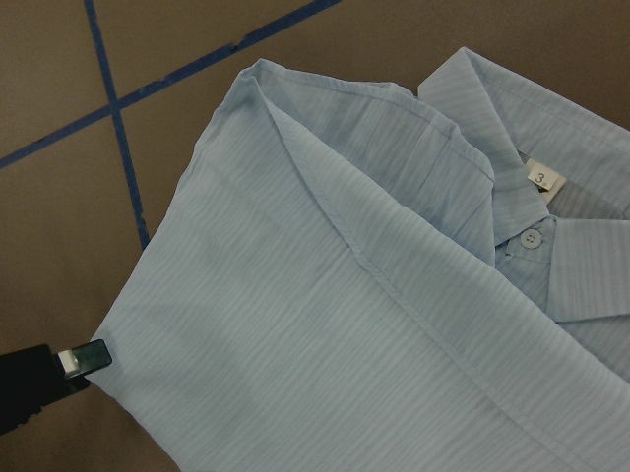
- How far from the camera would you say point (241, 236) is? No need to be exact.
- 343 mm.
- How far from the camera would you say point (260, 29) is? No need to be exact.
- 350 mm.
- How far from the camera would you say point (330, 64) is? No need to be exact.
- 332 mm.
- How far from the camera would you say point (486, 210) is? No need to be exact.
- 288 mm.
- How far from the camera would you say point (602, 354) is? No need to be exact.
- 270 mm.
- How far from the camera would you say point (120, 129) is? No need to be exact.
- 395 mm.
